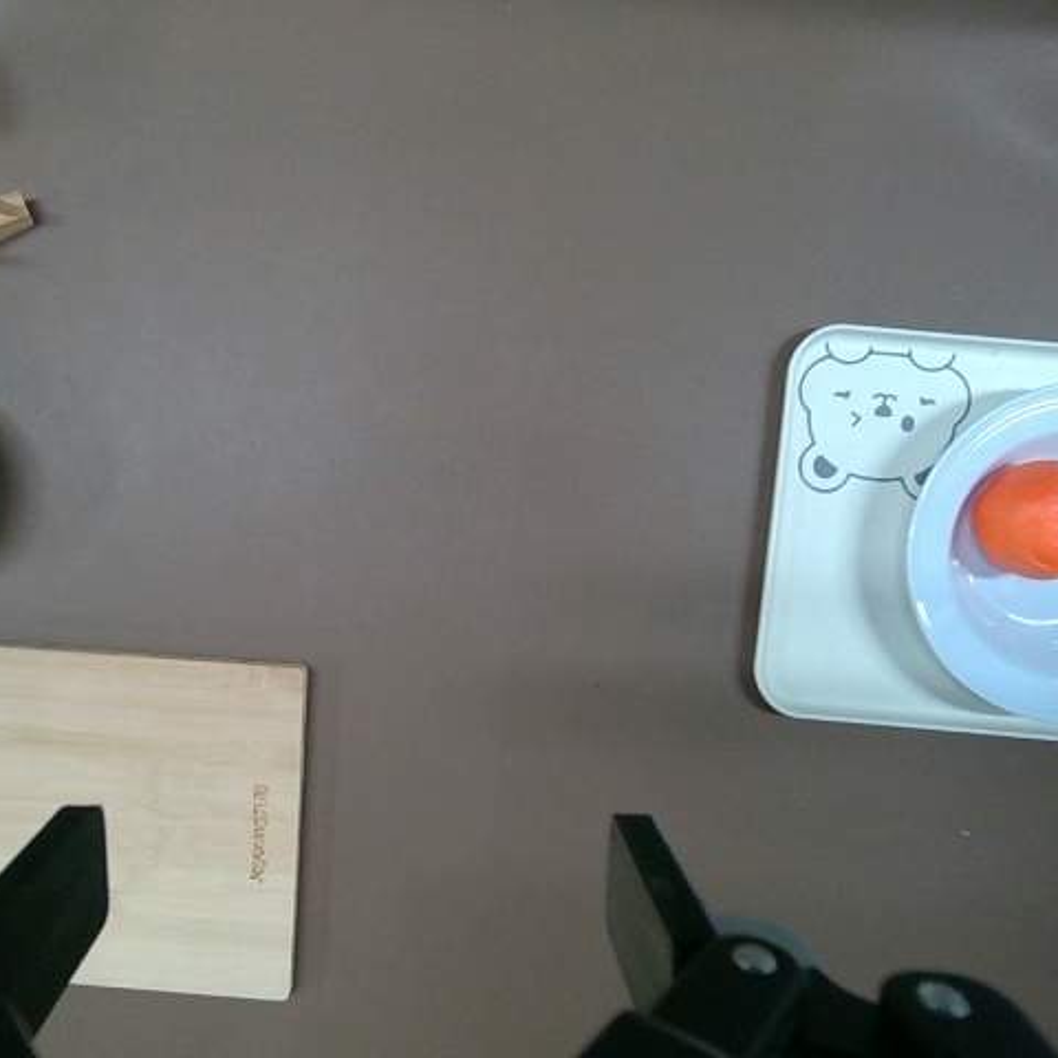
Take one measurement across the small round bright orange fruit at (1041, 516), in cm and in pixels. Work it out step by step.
Physical size ≈ 7.5 cm
Edges: (1041, 461), (1041, 578)
Size in pixels = 578 − 461 = 117 px
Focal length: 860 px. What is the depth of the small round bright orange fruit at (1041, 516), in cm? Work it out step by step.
Depth = focal length × physical size / size in pixels = 860 × 7.5 / 117 = 55.1 cm
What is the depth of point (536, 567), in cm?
59.0
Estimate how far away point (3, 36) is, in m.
0.580
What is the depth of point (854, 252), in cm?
57.3
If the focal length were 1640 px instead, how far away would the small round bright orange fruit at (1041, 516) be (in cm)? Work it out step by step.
Depth = focal length × physical size / size in pixels = 1640 × 7.5 / 117 = 105.1 cm
